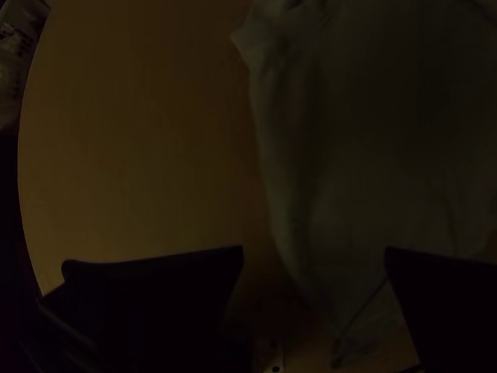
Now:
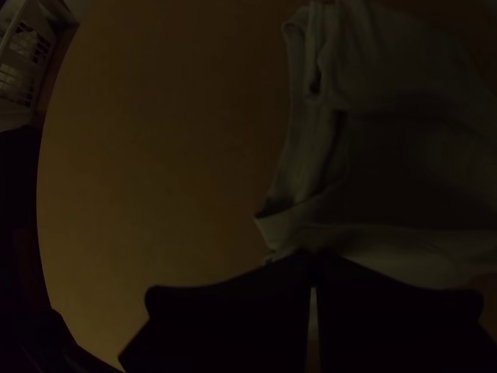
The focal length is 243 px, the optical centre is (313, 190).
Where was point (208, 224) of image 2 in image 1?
[179, 69]
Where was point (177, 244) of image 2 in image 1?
[146, 98]
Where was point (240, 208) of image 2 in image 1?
[213, 47]
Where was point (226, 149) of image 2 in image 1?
[200, 7]
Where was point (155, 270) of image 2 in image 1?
[121, 138]
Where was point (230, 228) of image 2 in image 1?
[203, 66]
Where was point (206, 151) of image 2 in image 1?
[181, 13]
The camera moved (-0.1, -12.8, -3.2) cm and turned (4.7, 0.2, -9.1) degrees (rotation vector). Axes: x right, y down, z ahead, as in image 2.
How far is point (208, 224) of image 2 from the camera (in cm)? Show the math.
Match in image 1: (179, 69)
Lens distortion: too large to triangulate
Depth ≈ 19.2 cm
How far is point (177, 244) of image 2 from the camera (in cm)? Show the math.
Match in image 1: (146, 98)
Lens distortion: too large to triangulate
Depth ≈ 18.6 cm
